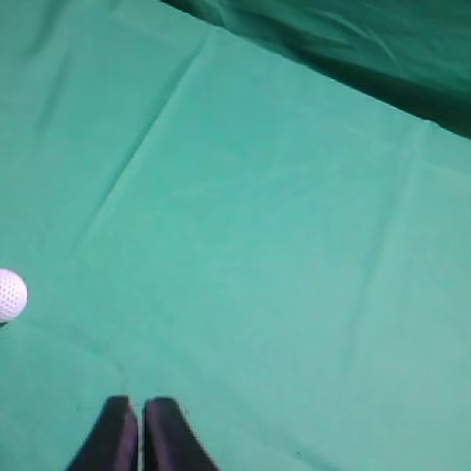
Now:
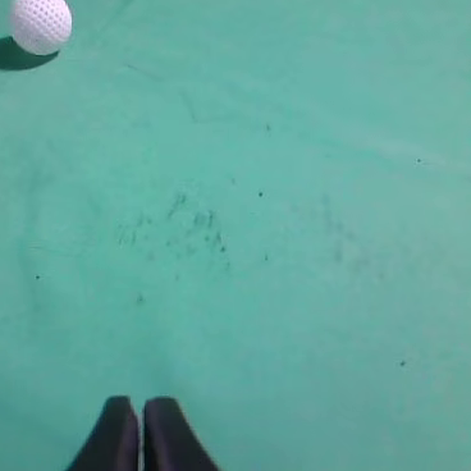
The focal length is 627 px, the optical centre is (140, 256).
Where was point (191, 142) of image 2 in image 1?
hidden
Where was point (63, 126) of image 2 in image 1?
[20, 402]
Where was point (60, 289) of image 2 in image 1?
out of view
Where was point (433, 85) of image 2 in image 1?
[316, 361]
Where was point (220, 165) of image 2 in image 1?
hidden
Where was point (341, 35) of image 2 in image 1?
[250, 295]
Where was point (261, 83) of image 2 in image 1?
[183, 353]
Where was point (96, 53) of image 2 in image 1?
[47, 309]
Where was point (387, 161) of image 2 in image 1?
[273, 449]
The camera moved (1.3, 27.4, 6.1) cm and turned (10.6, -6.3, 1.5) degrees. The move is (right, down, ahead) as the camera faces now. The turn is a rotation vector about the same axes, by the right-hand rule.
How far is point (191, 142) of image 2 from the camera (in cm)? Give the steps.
In image 1: hidden, so can't triangulate
Depth ≈ 37.3 cm
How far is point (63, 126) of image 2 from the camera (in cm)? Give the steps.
In image 1: (20, 402)
Lens distortion: small
Without the rotation = (20, 402) rotated by (-10.6, 6.3, -1.5) degrees = (91, 531)
Disparity in y = 531 − 126 = 405 px
Pixels from centre = 531 − 256 = 275 px
Depth = (focal length × move down − pixels from centre × move ahead) ÷ disparity = (627 × 27.4 − 275 × 6.1) ÷ 405 = (17179.8 − 1677.5) ÷ 405 = 15502.3 ÷ 405 = 38.3 cm
